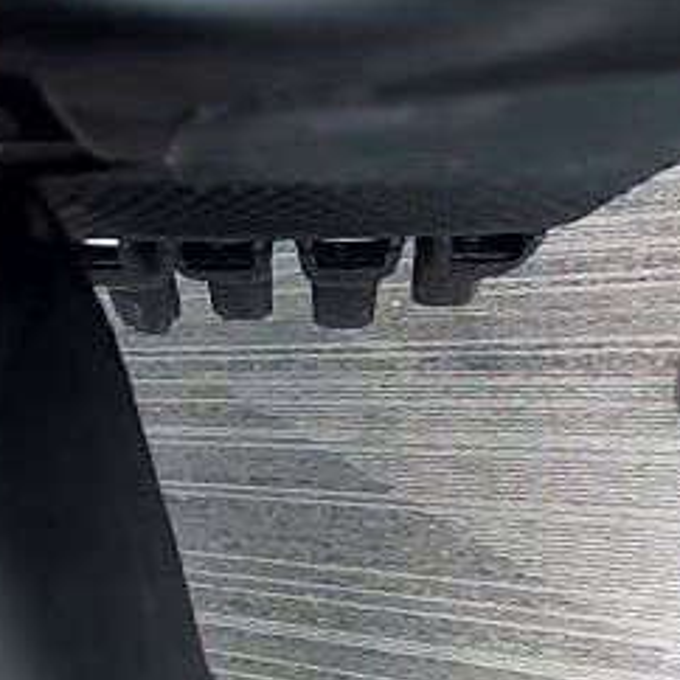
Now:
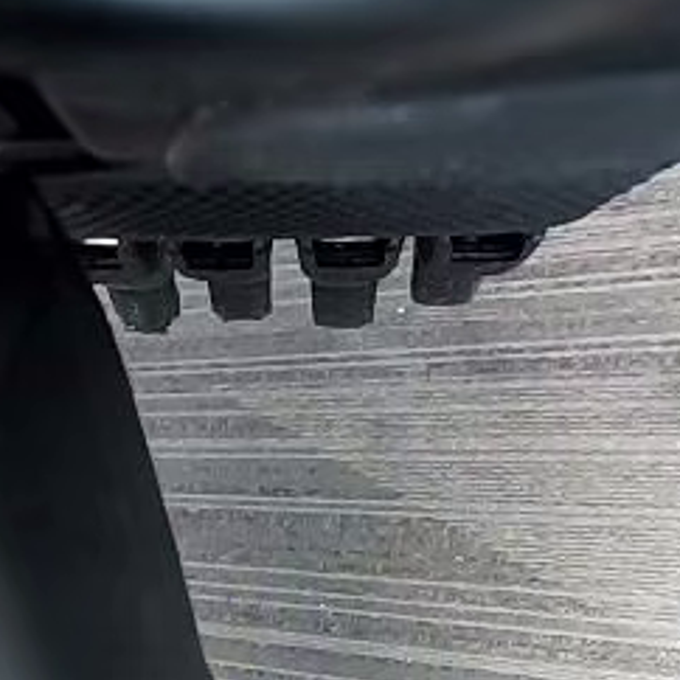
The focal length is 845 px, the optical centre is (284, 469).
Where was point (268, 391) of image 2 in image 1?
[261, 381]
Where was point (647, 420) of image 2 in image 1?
[637, 420]
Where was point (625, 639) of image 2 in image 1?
[607, 636]
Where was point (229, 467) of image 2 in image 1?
[220, 456]
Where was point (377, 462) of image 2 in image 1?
[368, 454]
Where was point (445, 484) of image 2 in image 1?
[435, 479]
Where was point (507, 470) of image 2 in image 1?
[496, 467]
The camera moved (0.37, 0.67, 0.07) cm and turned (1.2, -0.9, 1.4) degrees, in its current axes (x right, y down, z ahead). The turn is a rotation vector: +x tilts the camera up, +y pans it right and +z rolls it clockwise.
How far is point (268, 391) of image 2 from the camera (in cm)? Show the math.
In image 1: (261, 381)
Lens distortion: small
Without the rotation = (261, 381) rotated by (-1.2, 0.9, -1.4) degrees = (272, 399)
Disparity in y = 399 − 391 = 8 px, too small to triangulate
Depth ≈ 72.9 cm
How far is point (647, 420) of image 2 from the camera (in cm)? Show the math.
In image 1: (637, 420)
Lens distortion: small
Without the rotation = (637, 420) rotated by (-1.2, 0.9, -1.4) degrees = (651, 429)
Disparity in y = 429 − 420 = 9 px, too small to triangulate
Depth ≈ 58.6 cm
